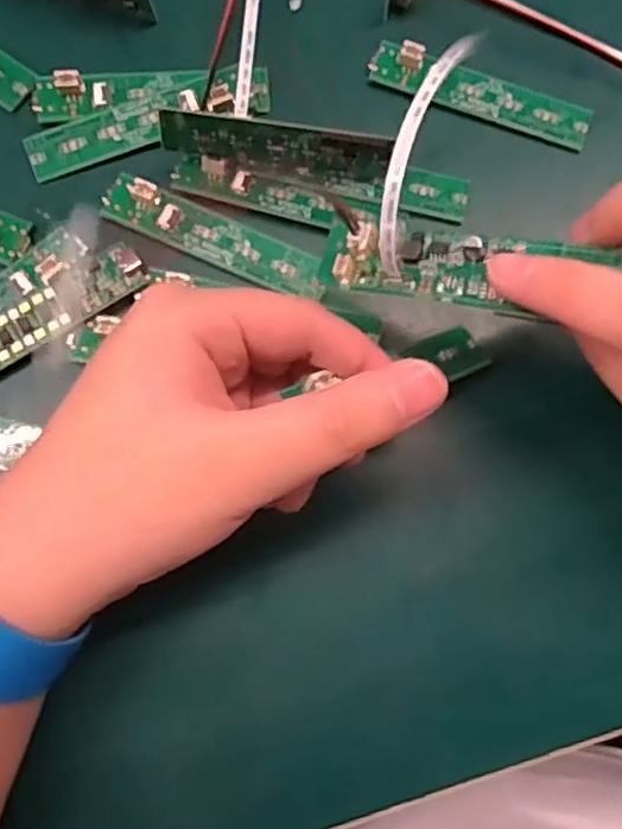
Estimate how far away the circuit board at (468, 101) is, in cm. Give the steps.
Endpoints: (372, 55), (589, 130)
Actual size ≈ 8.5 cm
Apparent size = √((589 - 372)² + (130 - 55)²) = 230 px
Focal length ≈ 720 px
Distance from the camera = focal length · actual size / apparent size = 720 · 8.5 / 230 = 26.6 cm
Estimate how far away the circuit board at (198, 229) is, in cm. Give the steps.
Endpoints: (106, 191), (324, 290)
Actual size ≈ 8.4 cm
Apparent size = √((324 - 106)² + (290 - 191)²) = 239 px
Distance from the camera = focal length · actual size / apparent size = 720 · 8.4 / 239 = 25.3 cm
